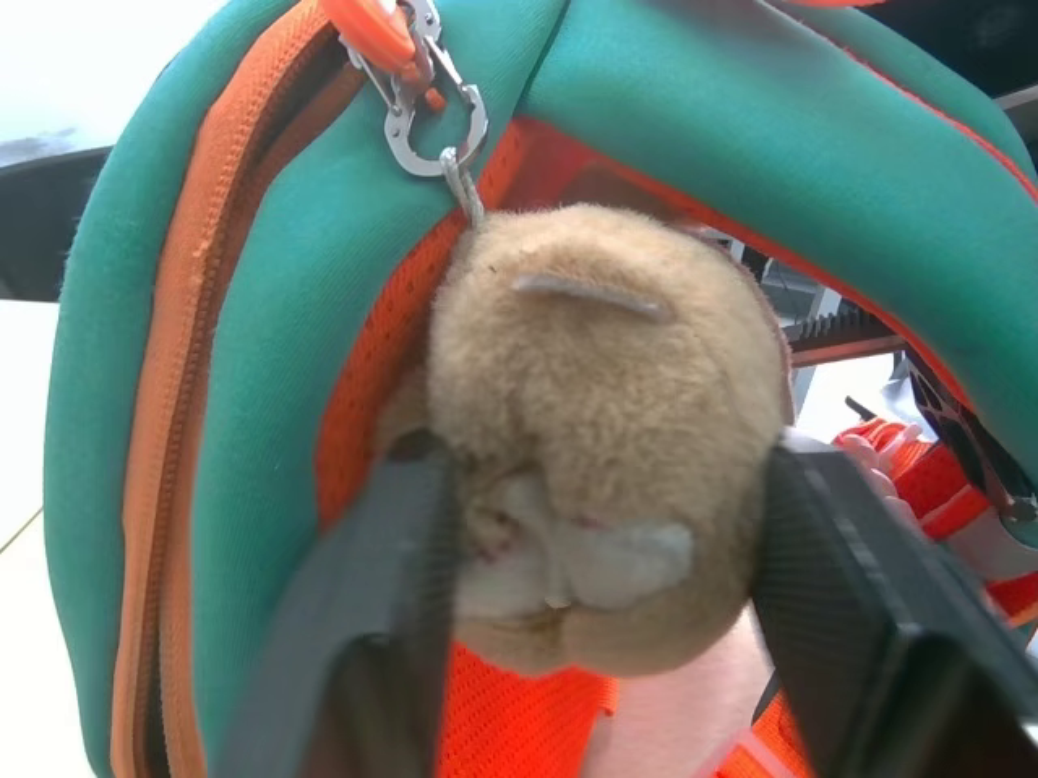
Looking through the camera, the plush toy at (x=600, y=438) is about 8 cm away.
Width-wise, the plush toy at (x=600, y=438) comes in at 5 cm.
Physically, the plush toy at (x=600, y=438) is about 7 cm in length.
